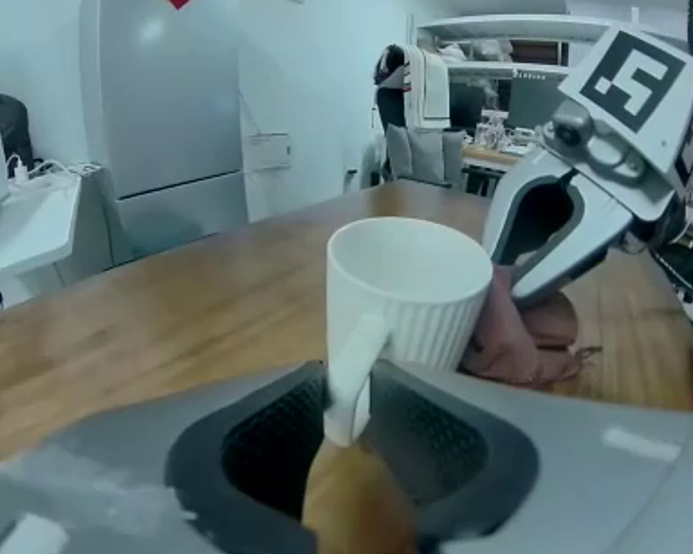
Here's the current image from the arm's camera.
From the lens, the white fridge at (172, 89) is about 0.667 m away.
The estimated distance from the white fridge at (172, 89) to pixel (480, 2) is 3.574 m.
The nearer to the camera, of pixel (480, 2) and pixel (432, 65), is pixel (432, 65).
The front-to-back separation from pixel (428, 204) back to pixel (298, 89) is 0.817 m.
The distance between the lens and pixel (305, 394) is 0.101 m.
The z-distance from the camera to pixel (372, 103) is 1.927 m.
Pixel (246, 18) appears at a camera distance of 0.929 m.
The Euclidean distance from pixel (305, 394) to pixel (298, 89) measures 1.731 m.
